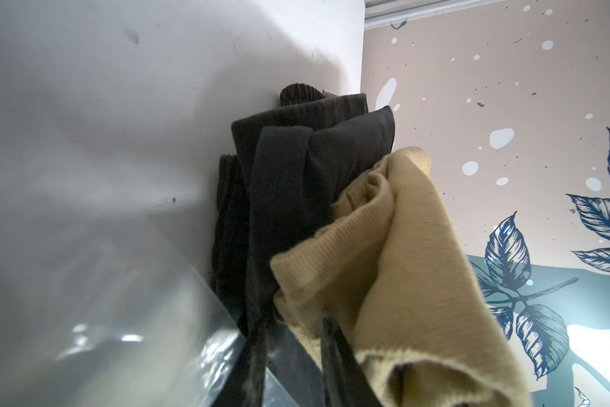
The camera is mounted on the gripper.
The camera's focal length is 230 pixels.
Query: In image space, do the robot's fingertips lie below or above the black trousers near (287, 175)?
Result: Below.
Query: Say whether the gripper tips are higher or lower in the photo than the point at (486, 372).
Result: Higher.
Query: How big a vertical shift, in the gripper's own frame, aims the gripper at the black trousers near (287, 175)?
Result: 0.058 m up.
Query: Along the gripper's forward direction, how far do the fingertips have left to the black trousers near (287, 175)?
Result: 0.014 m.
